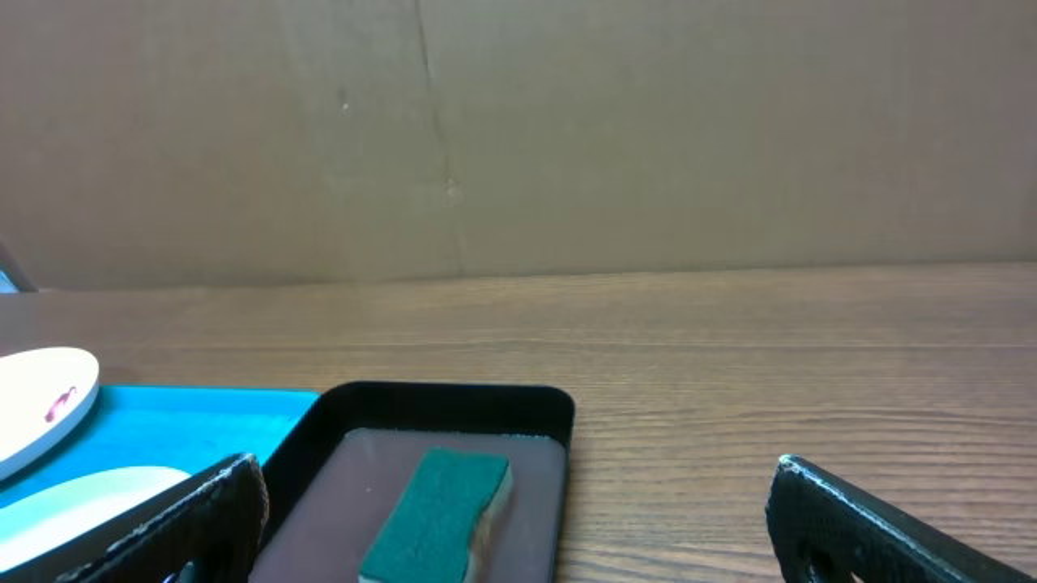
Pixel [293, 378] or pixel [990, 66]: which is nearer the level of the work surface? pixel [293, 378]
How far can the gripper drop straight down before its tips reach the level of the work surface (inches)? 7.2 in
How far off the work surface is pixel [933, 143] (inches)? 5.1 in
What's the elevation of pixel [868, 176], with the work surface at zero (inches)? 4.0 in
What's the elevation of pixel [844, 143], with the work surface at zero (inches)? 5.4 in
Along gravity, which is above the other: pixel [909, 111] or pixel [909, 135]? pixel [909, 111]
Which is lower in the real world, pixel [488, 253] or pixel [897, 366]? pixel [897, 366]
